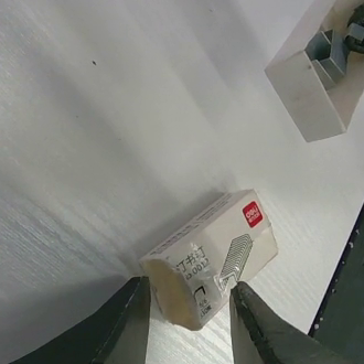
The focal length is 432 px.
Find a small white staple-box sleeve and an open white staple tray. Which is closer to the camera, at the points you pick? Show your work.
Small white staple-box sleeve: at (212, 257), depth ≈ 15.0 cm
Open white staple tray: at (310, 82), depth ≈ 12.7 cm
Depths: 12.7 < 15.0
Closer to the camera: open white staple tray
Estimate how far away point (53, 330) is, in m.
0.131
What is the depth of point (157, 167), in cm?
15.5
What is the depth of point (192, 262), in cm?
14.4
